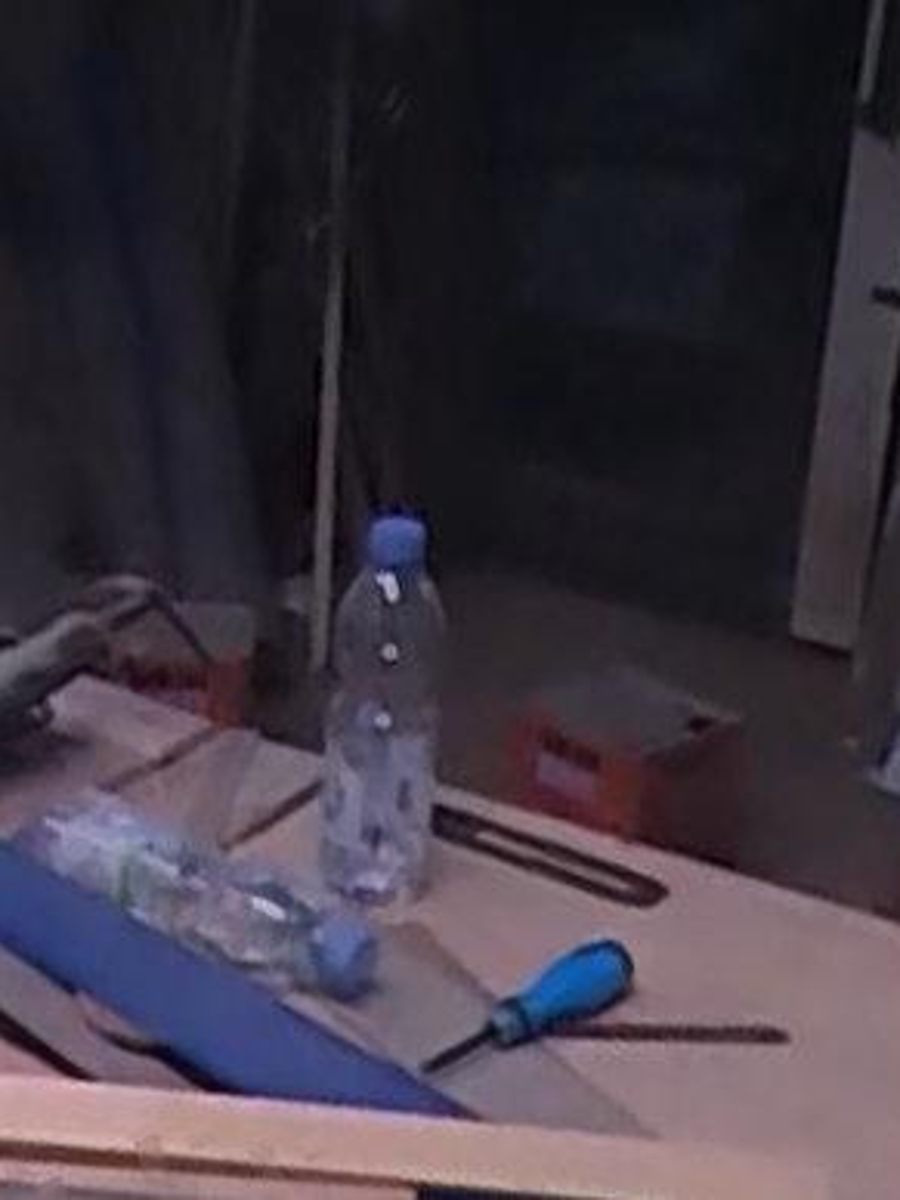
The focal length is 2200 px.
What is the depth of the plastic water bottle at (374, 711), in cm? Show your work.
Opposite edges: (399, 513), (367, 906)
True size across the line of sight ≈ 23.6 cm
Size in pixels = √((399 - 367)² + (906 - 513)²) = 394 px
Distance = focal length × true size / size in pixels = 2200 × 23.6 / 394 = 131.8 cm
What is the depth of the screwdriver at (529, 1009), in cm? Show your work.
Opposite edges: (428, 1075), (623, 946)
True size across the line of sight ≈ 12.9 cm
Size in pixels = √((623 - 428)² + (1075 - 946)²) = 234 px
Distance = focal length × true size / size in pixels = 2200 × 12.9 / 234 = 121.3 cm
